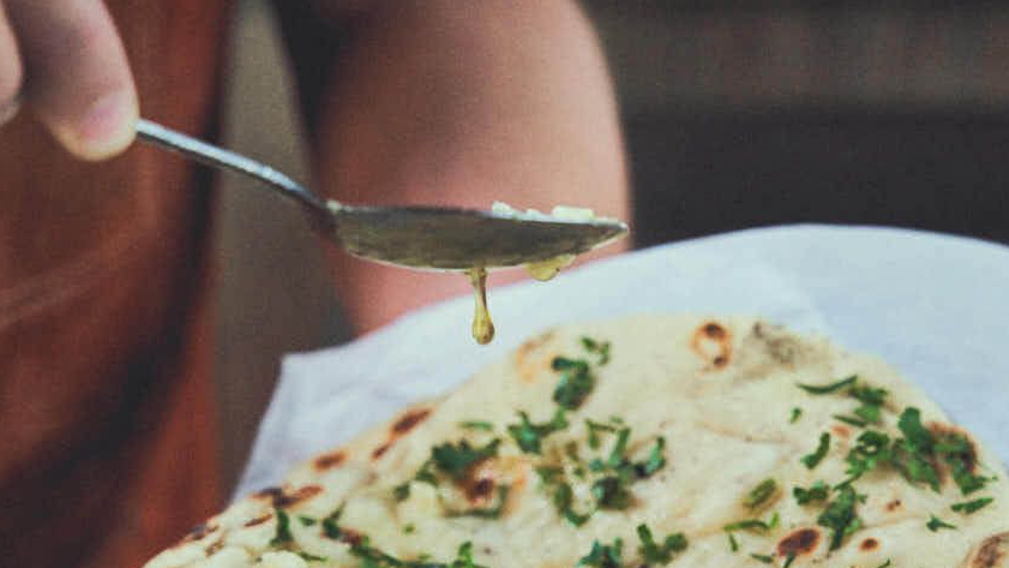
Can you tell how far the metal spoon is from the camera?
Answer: 512 millimeters.
